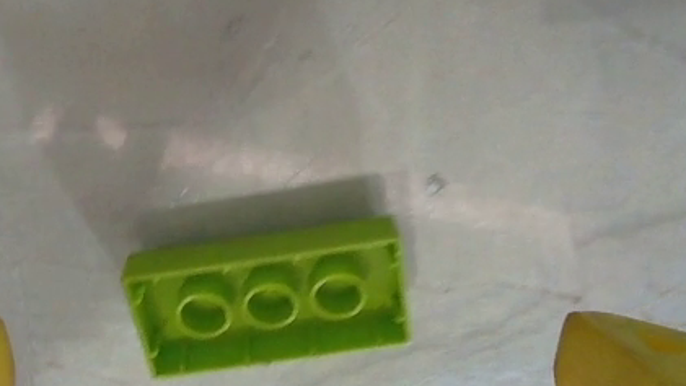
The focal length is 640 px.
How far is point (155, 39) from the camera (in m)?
0.137
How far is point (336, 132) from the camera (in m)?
0.147
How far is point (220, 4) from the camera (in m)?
0.134
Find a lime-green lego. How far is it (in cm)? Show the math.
Location: (307, 292)
Edges: (134, 316), (403, 279)
Span in the image = √((403 - 134)² + (316 - 279)²) = 272 px
Physical span ≈ 6.4 cm
Distance = focal length × physical span / span in the image = 640 × 6.4 / 272 = 15.1 cm
